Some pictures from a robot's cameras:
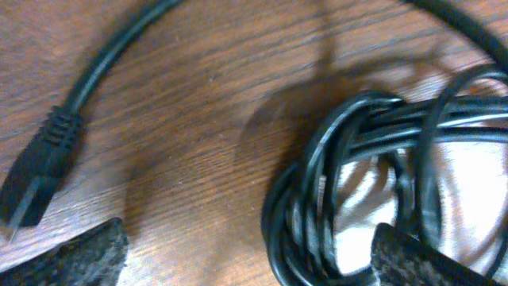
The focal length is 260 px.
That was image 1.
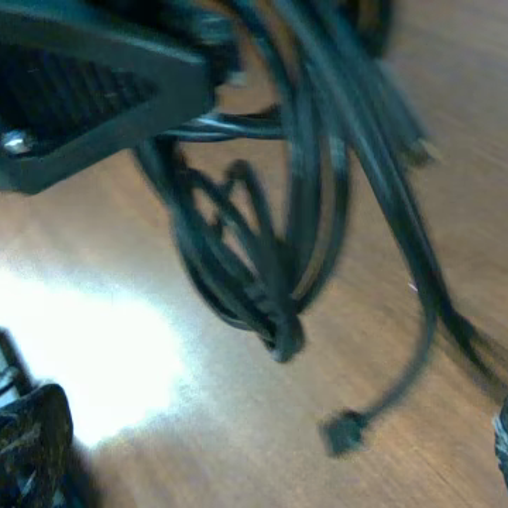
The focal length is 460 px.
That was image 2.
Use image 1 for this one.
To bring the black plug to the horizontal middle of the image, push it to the right.
